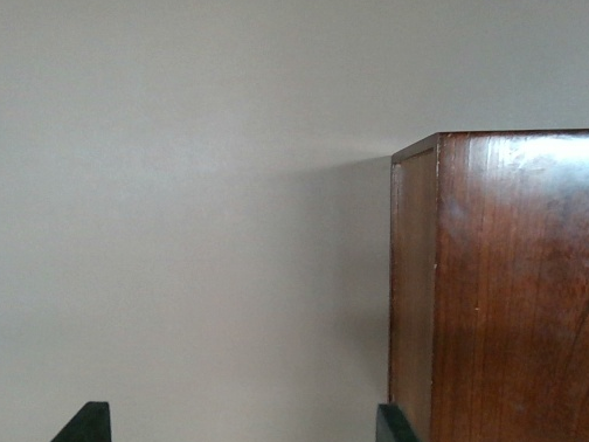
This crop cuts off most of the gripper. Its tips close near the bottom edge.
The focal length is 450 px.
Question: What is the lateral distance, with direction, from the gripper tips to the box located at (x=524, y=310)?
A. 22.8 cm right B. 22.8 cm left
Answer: A.

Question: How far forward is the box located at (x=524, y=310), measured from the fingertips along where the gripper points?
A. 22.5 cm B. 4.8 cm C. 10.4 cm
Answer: A.

